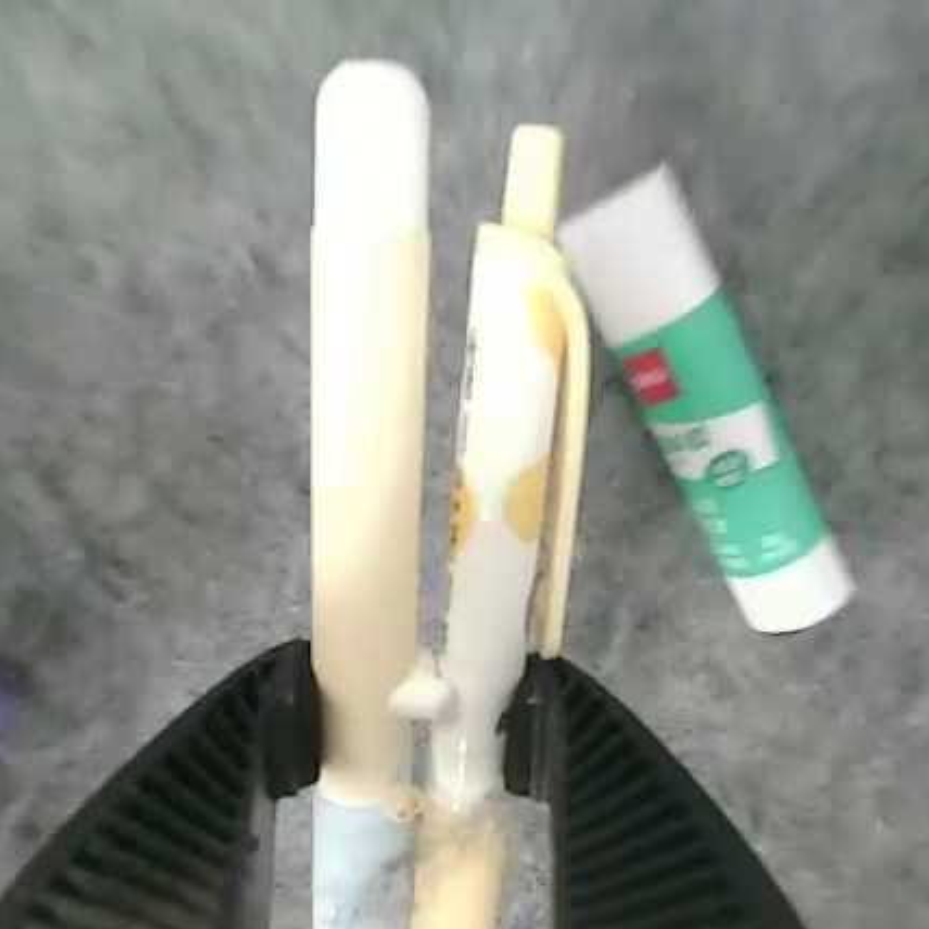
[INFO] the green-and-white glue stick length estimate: 8.1 cm
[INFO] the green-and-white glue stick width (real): 1.9 cm
